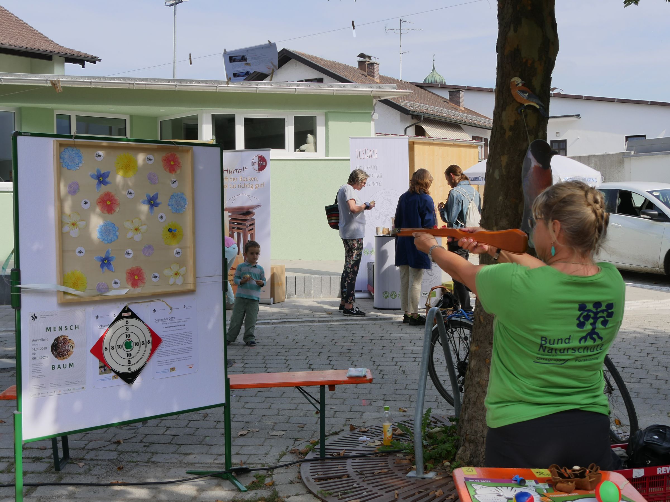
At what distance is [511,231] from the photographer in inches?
97.2

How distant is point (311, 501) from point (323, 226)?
11.0 meters

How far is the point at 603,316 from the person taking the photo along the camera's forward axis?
2213mm

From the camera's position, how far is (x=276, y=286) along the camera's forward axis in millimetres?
10797

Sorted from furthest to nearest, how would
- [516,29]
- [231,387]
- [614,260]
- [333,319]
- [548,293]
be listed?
[614,260] → [333,319] → [231,387] → [516,29] → [548,293]

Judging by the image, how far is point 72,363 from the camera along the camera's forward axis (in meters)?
3.74

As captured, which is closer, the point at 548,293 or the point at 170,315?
the point at 548,293

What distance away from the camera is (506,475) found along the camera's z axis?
6.99 ft

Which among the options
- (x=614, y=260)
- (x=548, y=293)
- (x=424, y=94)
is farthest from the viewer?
(x=424, y=94)

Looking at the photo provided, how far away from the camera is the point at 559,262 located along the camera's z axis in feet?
7.23

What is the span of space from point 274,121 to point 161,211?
10979 mm

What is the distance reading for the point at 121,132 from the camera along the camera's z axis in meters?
14.8

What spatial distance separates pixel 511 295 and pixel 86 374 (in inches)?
104

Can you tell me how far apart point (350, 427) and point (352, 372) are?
0.71m

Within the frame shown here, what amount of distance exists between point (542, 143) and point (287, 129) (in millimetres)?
11417

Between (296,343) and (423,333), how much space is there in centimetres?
166

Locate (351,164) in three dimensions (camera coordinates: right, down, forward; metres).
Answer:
(0.28, -1.46, 11.13)

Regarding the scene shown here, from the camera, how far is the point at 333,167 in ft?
47.7

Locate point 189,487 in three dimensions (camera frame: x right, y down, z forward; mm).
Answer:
(-891, 1450, 4035)

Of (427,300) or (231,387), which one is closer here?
(231,387)

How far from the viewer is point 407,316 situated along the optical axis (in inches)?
347

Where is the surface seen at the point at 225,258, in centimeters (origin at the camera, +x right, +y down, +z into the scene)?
(-70, 5, 422)

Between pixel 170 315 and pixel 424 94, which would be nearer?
pixel 170 315
